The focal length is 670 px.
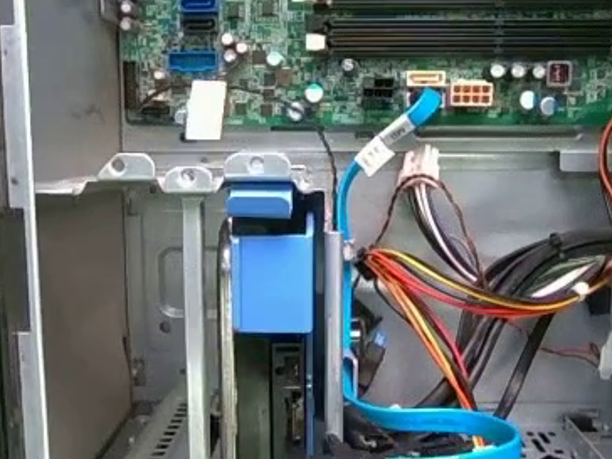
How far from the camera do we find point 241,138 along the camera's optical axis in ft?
1.06

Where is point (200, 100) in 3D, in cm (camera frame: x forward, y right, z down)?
(25.6, -4.0, -5.0)

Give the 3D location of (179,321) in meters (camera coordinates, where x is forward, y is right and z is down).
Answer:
(0.344, -0.066, 0.048)

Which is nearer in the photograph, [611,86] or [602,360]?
[602,360]

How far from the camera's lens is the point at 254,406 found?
188mm

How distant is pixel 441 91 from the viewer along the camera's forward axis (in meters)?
0.31

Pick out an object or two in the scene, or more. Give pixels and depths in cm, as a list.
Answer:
- disk (268,323): 18.0 cm

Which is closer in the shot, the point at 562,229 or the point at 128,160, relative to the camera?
the point at 128,160

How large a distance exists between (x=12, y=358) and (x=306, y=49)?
0.18 meters

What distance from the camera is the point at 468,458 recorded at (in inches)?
6.51

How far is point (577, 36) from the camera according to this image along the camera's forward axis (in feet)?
0.99

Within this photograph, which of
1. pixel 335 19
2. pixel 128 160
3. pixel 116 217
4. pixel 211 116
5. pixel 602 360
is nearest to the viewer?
pixel 128 160

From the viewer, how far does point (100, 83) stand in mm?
294

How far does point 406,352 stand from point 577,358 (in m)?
0.09

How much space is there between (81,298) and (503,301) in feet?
0.56

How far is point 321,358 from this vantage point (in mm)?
192

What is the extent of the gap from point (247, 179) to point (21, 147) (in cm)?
5.7

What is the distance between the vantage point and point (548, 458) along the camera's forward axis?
309mm
